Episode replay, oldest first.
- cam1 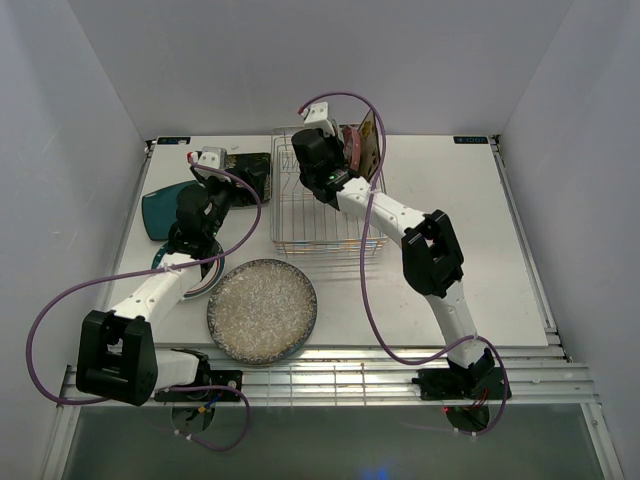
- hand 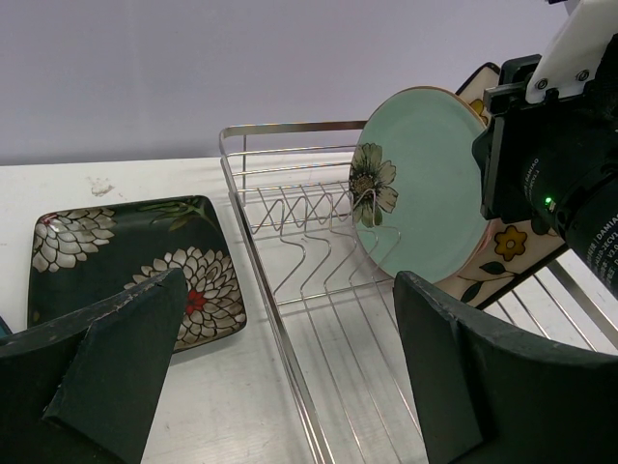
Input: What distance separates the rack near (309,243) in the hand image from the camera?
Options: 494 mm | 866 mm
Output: 494 mm
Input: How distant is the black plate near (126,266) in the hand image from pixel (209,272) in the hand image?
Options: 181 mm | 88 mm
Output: 88 mm
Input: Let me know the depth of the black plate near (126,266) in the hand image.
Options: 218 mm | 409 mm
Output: 409 mm
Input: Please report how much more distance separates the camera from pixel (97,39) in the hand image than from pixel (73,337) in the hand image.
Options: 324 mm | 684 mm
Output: 324 mm
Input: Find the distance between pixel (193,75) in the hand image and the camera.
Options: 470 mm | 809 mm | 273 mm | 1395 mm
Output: 470 mm
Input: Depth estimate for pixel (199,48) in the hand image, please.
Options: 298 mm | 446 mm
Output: 446 mm
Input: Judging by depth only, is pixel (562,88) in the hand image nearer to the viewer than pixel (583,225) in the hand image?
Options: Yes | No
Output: No
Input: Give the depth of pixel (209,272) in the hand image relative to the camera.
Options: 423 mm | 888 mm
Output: 423 mm
